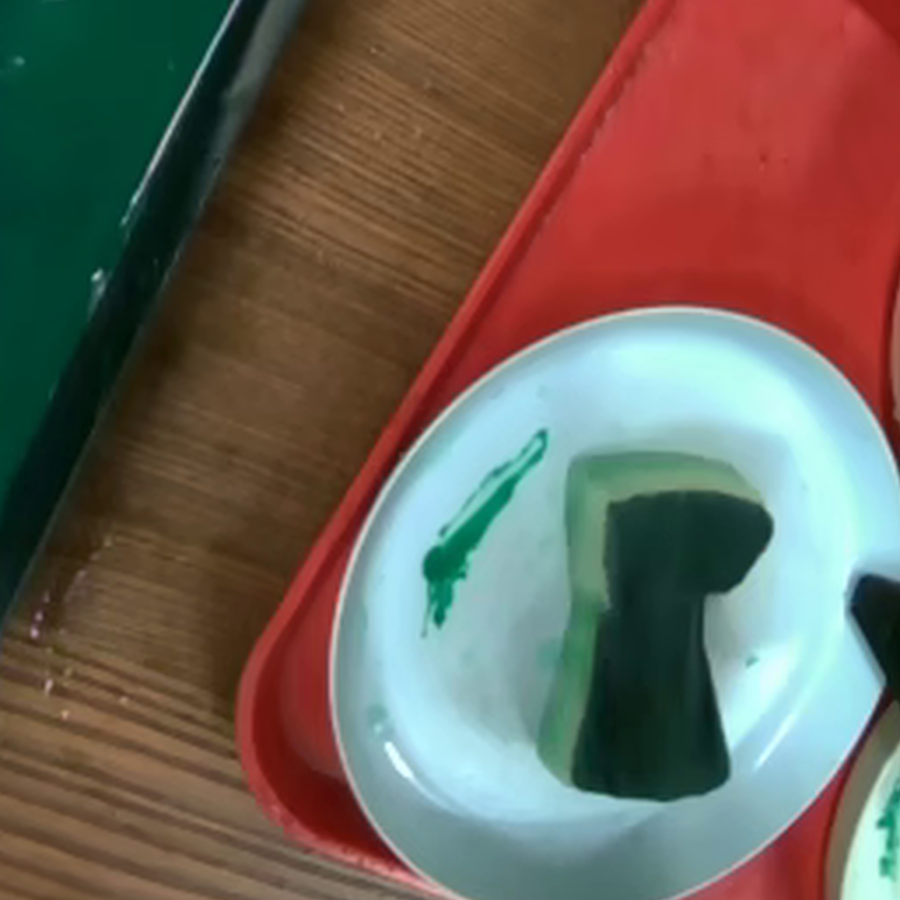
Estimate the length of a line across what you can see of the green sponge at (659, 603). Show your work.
Actual size ~ 9.3 cm
Edge pixels: (639, 795), (675, 457)
Apparent size = sqrt((675 - 639)**2 + (795 - 457)**2) = 340 px
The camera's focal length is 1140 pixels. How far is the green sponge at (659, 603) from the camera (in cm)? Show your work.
Distance = focal length * actual size / apparent size = 1140 * 9.3 / 340 = 31.2 cm
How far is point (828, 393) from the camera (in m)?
0.339
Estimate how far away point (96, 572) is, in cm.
29.3
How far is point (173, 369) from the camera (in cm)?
29.2
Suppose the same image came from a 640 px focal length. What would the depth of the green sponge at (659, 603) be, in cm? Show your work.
Distance = focal length * actual size / apparent size = 640 * 9.3 / 340 = 17.5 cm
